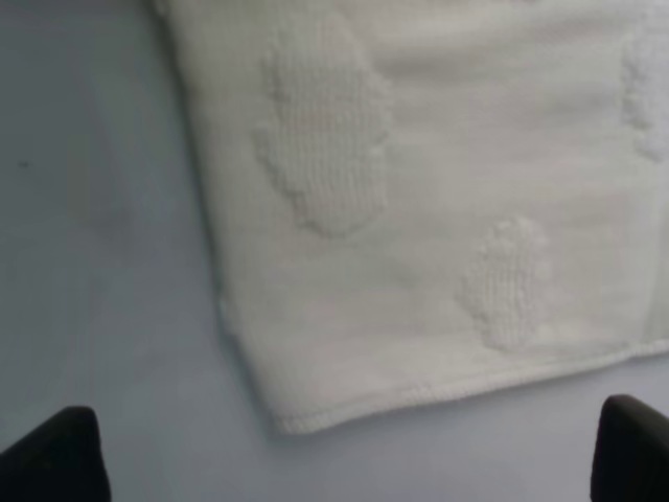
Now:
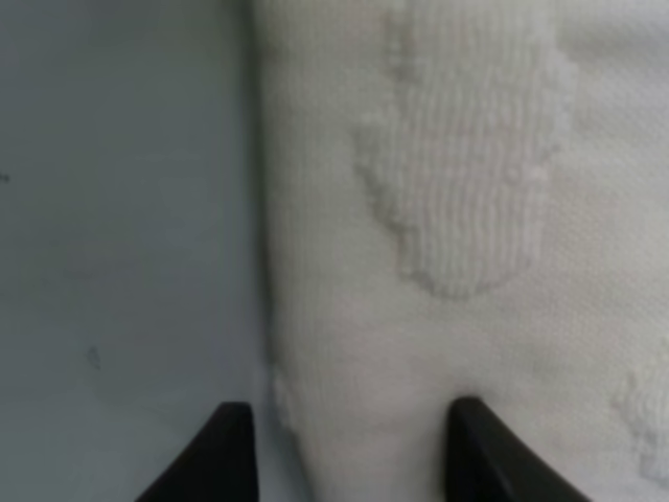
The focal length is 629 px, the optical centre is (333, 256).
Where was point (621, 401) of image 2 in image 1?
[459, 295]
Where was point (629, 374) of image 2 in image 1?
[462, 277]
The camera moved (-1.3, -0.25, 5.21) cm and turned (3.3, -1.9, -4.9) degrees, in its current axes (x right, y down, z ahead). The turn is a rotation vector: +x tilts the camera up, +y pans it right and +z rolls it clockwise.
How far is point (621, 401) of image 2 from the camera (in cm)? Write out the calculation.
Match in image 1: (459, 295)
Lens distortion: small
Without the rotation = (459, 295) rotated by (-3.3, 1.9, 4.9) degrees = (476, 344)
Parallax in x = 476 − 621 = -145 px
Pixels from centre = 476 − 333 = 143 px
Depth = (focal length × move right − pixels from centre × move ahead) / parallax = (629 × (-1.3) − 143 × 5.21) / (-145) = (-817.7 − 745.03) / (-145) = -1562.73 / (-145) = 10.8 cm
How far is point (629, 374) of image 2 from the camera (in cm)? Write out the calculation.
Match in image 1: (462, 277)
Lens distortion: small
Without the rotation = (462, 277) rotated by (-3.3, 1.9, 4.9) degrees = (481, 326)
Parallax in x = 481 − 629 = -148 px
Pixels from centre = 481 − 333 = 148 px
Depth = (focal length × move right − pixels from centre × move ahead) / parallax = (629 × (-1.3) − 148 × 5.21) / (-148) = (-817.7 − 771.08) / (-148) = -1588.78 / (-148) = 10.7 cm
